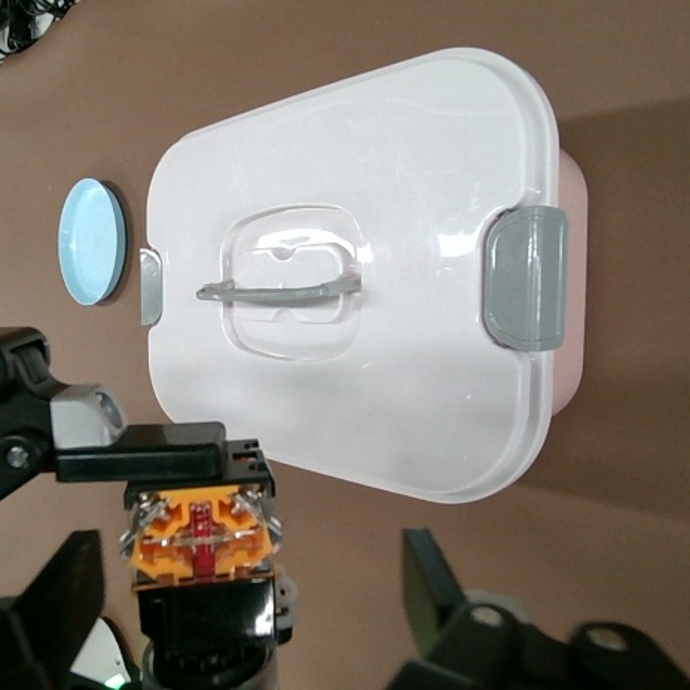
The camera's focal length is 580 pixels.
true width of the box lid located at (405, 201)	30.3 centimetres
the blue plate located at (94, 237) distance from the switch located at (198, 536)	74.9 centimetres
the switch located at (198, 536) vs the blue plate located at (94, 237) nearer	the switch
depth reading for the box lid located at (405, 201)	30.6 centimetres
